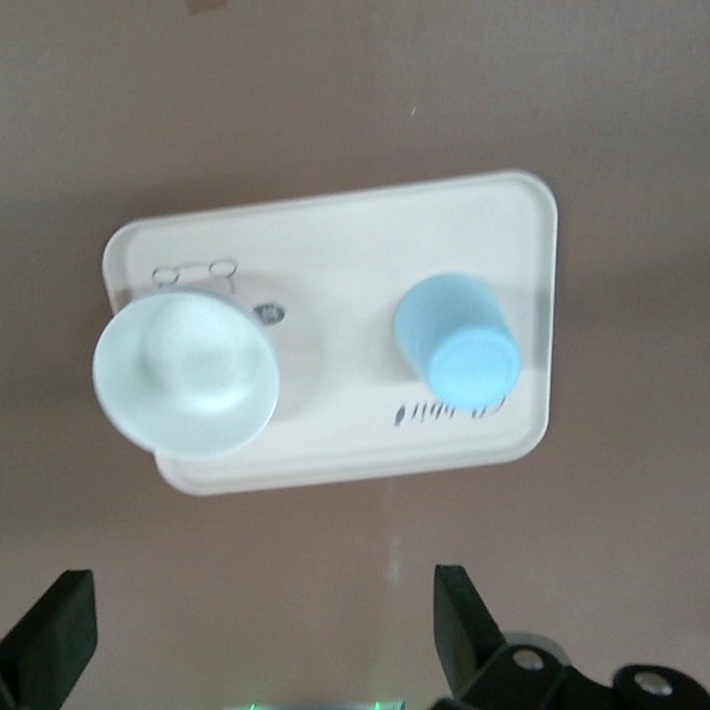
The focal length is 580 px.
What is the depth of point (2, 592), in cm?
52.2
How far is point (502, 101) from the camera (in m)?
0.355
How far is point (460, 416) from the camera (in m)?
0.445
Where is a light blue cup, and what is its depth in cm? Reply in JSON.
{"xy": [454, 339], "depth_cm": 32.8}
